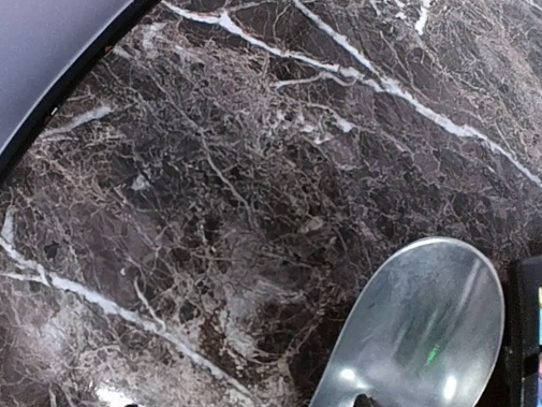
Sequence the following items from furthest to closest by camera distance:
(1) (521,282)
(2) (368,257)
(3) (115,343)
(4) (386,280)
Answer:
(2) (368,257)
(3) (115,343)
(4) (386,280)
(1) (521,282)

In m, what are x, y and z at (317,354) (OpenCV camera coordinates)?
(0.022, 0.070, 0.162)

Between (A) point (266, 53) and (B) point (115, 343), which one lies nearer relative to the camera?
(B) point (115, 343)

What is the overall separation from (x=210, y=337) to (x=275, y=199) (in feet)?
0.232

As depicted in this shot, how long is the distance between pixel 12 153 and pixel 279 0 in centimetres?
17.8

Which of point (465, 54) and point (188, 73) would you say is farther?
point (465, 54)

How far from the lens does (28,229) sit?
0.157 meters

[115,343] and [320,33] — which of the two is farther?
[320,33]

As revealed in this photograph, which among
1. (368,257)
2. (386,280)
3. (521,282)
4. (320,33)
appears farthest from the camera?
(320,33)

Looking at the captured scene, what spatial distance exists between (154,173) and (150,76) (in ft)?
0.177

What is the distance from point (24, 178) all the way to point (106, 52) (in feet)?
0.272

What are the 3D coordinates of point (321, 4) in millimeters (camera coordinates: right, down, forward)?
(32, -120, 200)

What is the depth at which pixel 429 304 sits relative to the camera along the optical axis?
4.60 inches

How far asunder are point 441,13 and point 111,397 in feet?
0.986

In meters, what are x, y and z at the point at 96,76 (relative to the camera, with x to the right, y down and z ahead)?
(-0.093, -0.070, 0.177)

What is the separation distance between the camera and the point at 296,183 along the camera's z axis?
0.176 metres

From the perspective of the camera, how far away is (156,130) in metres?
0.174

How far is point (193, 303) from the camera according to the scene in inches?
6.30

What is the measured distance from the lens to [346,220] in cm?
17.5

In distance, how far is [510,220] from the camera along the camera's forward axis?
18.7 centimetres

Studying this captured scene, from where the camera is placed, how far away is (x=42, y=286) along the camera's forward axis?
153 millimetres

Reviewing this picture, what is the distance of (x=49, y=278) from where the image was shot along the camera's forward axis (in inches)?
6.06

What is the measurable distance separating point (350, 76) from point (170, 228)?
0.406ft
